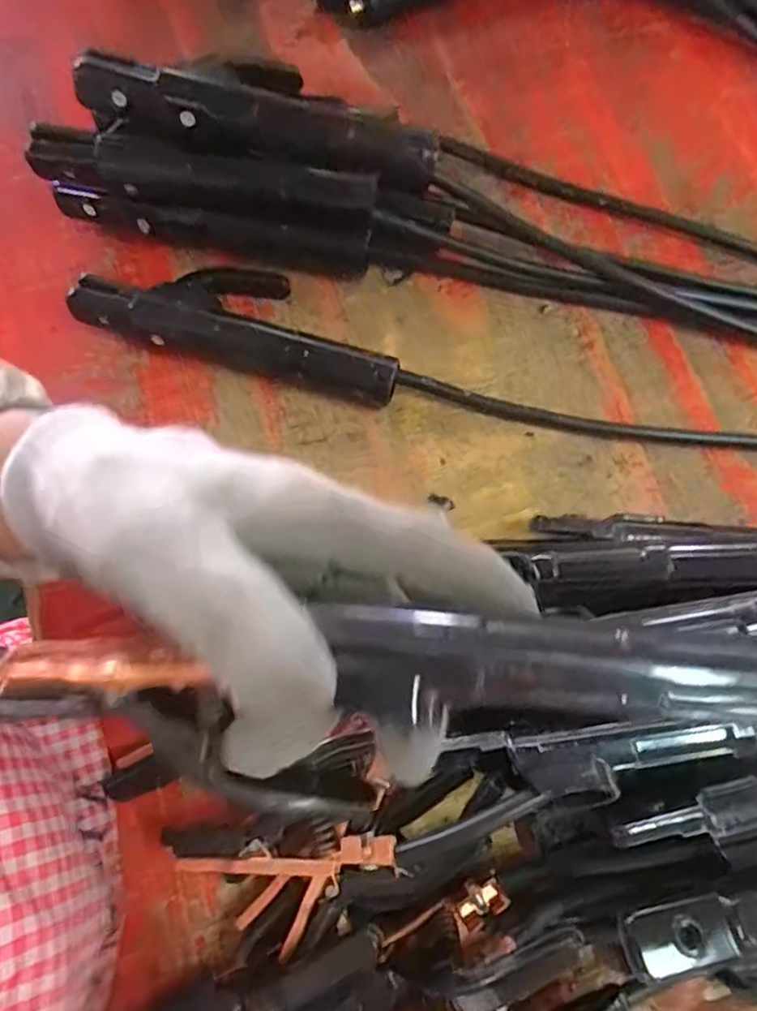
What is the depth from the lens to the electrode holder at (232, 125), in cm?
35.7
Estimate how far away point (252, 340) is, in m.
0.353
